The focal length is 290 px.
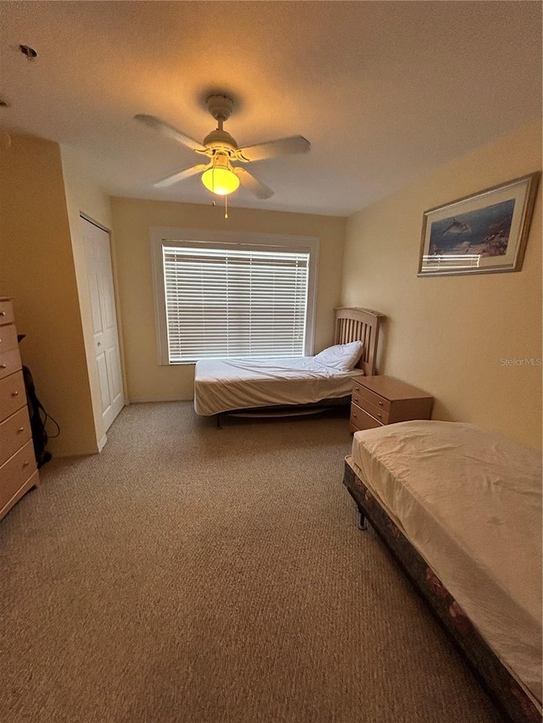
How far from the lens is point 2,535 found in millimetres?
1796

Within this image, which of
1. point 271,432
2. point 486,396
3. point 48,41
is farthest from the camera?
point 271,432

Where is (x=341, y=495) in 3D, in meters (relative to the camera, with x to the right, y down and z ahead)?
(0.54, 1.04, 2.23)

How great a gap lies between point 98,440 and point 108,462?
0.28 m

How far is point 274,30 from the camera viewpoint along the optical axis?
1.18 metres

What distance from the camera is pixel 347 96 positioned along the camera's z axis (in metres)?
1.57

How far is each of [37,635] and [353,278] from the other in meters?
4.15

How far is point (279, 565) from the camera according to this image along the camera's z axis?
1.65 metres

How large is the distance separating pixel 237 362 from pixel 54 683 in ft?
9.78

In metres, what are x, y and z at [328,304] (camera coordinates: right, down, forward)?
(0.85, -0.84, 4.28)

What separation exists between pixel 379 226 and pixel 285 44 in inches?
94.4

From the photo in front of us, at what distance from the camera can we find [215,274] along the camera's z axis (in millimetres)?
3846

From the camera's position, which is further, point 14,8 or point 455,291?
point 455,291

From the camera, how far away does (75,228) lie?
2.38 m

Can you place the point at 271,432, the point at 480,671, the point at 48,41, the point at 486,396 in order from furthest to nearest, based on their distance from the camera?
the point at 271,432 → the point at 486,396 → the point at 48,41 → the point at 480,671

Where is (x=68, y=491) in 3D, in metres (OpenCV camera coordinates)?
(-1.55, 0.99, 2.20)

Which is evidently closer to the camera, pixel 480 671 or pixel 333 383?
pixel 480 671

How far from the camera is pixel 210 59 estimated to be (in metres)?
1.33

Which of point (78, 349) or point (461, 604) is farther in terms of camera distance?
point (78, 349)

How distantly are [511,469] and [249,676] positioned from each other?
1620mm

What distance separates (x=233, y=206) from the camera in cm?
363

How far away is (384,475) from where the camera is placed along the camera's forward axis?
63.5 inches

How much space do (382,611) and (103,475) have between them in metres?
2.19
